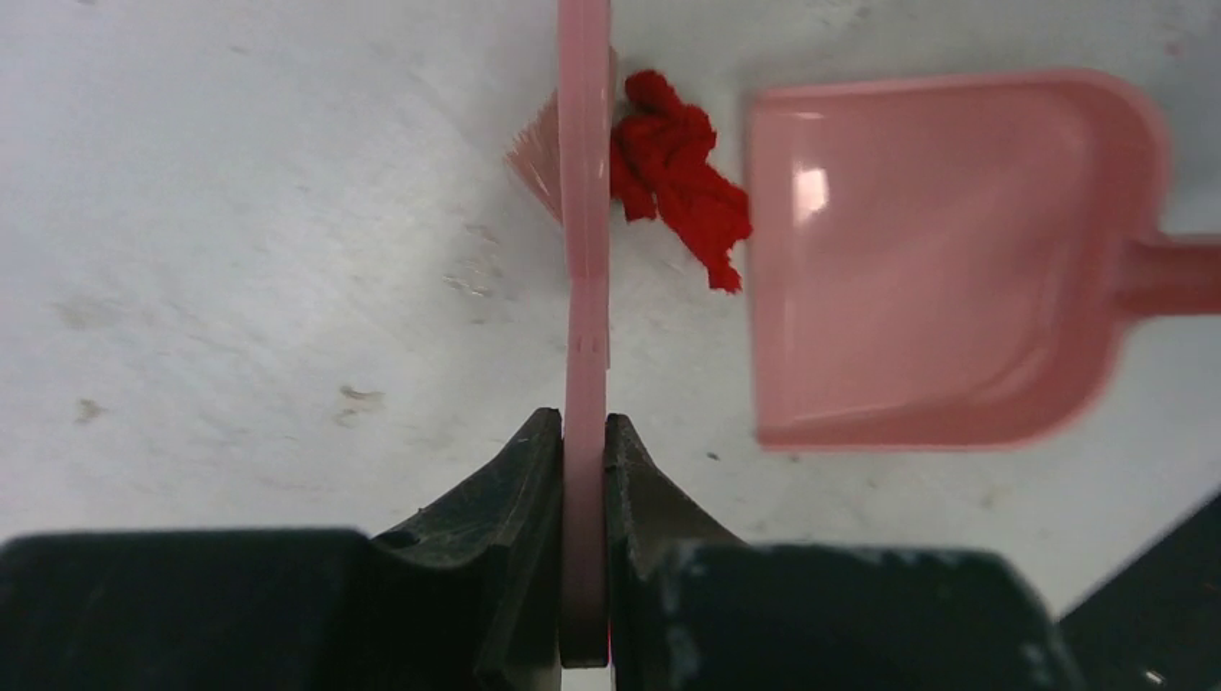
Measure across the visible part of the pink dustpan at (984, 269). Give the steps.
Real size ≈ 15.8 cm
Opposite edges: (974, 76), (994, 444)
Apparent size = sqrt((994 - 974)^2 + (444 - 76)^2) = 369 px
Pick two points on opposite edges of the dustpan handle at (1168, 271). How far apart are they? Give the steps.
Real size ≈ 2.8 cm
Opposite edges: (1168, 242), (1170, 314)
Apparent size = sqrt((1170 - 1168)^2 + (314 - 242)^2) = 72 px
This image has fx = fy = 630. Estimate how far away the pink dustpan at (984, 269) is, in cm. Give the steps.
Distance = focal length * real size / apparent size = 630 * 15.8 / 369 = 27.0 cm
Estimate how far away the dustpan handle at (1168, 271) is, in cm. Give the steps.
Distance = focal length * real size / apparent size = 630 * 2.8 / 72 = 24.5 cm
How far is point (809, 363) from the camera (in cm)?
26.3
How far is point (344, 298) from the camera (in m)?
0.228
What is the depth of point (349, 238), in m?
0.221
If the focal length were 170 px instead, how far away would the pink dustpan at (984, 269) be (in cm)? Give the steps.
Distance = focal length * real size / apparent size = 170 * 15.8 / 369 = 7.3 cm
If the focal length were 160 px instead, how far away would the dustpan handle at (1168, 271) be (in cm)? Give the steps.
Distance = focal length * real size / apparent size = 160 * 2.8 / 72 = 6.2 cm
